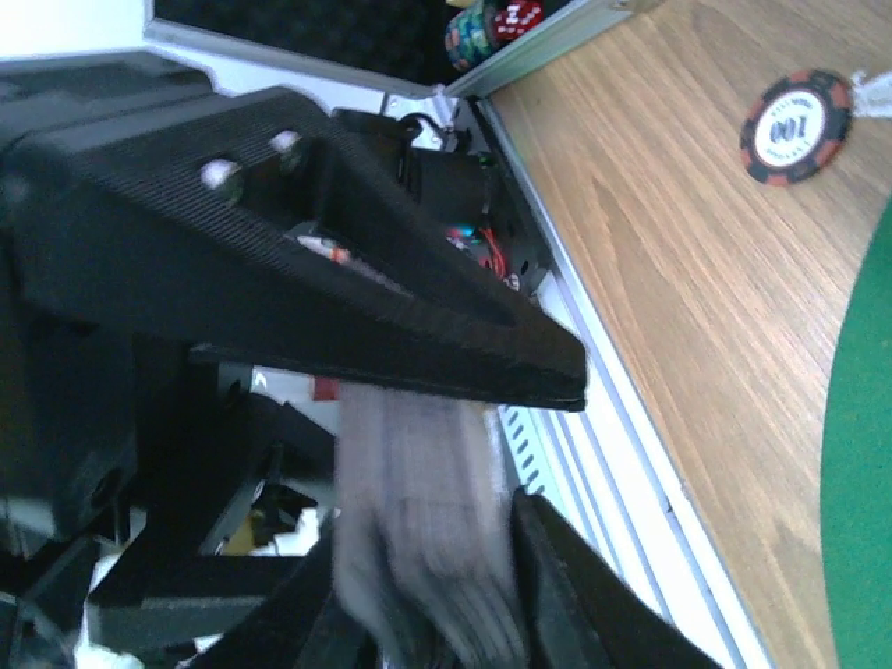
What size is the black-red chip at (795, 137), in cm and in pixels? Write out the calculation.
Real size ≈ 3.9 cm
Opposite edges: (795, 74), (795, 181)
Size in pixels = 181 − 74 = 107 px
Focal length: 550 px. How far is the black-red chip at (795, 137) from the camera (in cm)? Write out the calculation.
Distance from the camera = focal length × real size / size in pixels = 550 × 3.9 / 107 = 20.0 cm
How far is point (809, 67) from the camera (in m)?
0.194
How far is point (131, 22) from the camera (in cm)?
50.3
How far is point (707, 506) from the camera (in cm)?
23.4
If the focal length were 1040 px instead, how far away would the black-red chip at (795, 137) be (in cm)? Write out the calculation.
Distance from the camera = focal length × real size / size in pixels = 1040 × 3.9 / 107 = 37.9 cm
